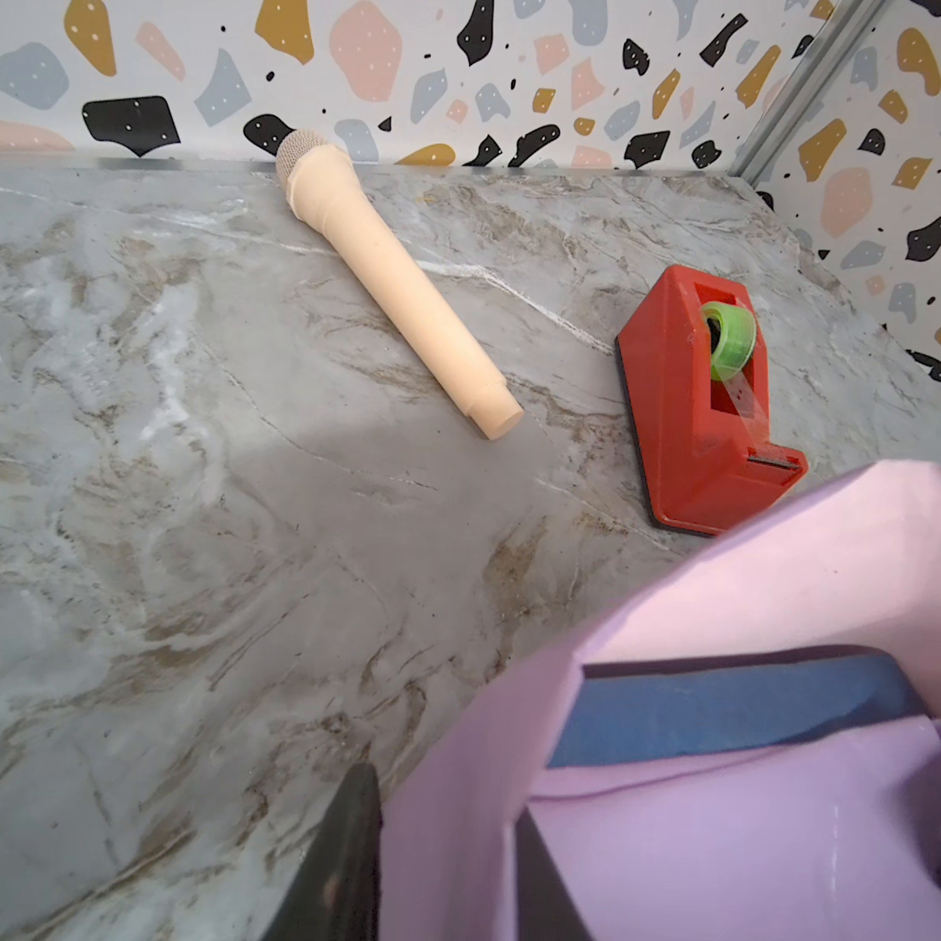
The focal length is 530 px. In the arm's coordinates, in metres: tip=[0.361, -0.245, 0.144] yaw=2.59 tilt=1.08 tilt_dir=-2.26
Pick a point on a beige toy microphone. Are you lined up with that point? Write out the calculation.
Beige toy microphone: at (317, 178)
Going straight down, the gripper lands at: (423, 804)
Offset right in the image ≈ -0.047 m
Offset up in the image ≈ 0.333 m
Image right, in the arm's axes = (cos(yaw), sin(yaw)) = (cos(2.59), sin(2.59)) = (-0.852, 0.524)
Image up, in the arm's axes = (-sin(yaw), cos(yaw)) = (-0.524, -0.852)
Move = offset right × image right + offset up × image up = -0.047 × (-0.852, 0.524) + 0.333 × (-0.524, -0.852) = (-0.134, -0.308) m
Target = tip + move = (0.361, -0.245) + (-0.134, -0.308) = (0.227, -0.553) m
Length of the move = √((-0.134)² + (-0.308)²) = 0.336 m
Lined up (within 0.02 m)? 0.336 ≥ 0.02, so no
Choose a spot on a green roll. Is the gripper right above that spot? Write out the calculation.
Green roll: at (731, 321)
Going straight down, the gripper lands at: (423, 804)
Offset right in the image ≈ 0.196 m
Offset up in the image ≈ 0.237 m
Image right, in the arm's axes = (cos(yaw), sin(yaw)) = (cos(2.59), sin(2.59)) = (-0.852, 0.524)
Image up, in the arm's axes = (-sin(yaw), cos(yaw)) = (-0.524, -0.852)
Move = offset right × image right + offset up × image up = 0.196 × (-0.852, 0.524) + 0.237 × (-0.524, -0.852) = (-0.291, -0.099) m
Target = tip + move = (0.361, -0.245) + (-0.291, -0.099) = (0.070, -0.344) m
Length of the move = √((-0.291)² + (-0.099)²) = 0.307 m
Lined up (within 0.02 m)? 0.307 ≥ 0.02, so no
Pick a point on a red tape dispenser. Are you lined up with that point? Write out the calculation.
Red tape dispenser: at (694, 367)
Going straight down, the gripper lands at: (423, 804)
Offset right in the image ≈ 0.178 m
Offset up in the image ≈ 0.216 m
Image right, in the arm's axes = (cos(yaw), sin(yaw)) = (cos(2.59), sin(2.59)) = (-0.852, 0.524)
Image up, in the arm's axes = (-sin(yaw), cos(yaw)) = (-0.524, -0.852)
Move = offset right × image right + offset up × image up = 0.178 × (-0.852, 0.524) + 0.216 × (-0.524, -0.852) = (-0.265, -0.091) m
Target = tip + move = (0.361, -0.245) + (-0.265, -0.091) = (0.096, -0.336) m
Length of the move = √((-0.265)² + (-0.091)²) = 0.280 m
Lined up (within 0.02 m)? 0.280 ≥ 0.02, so no
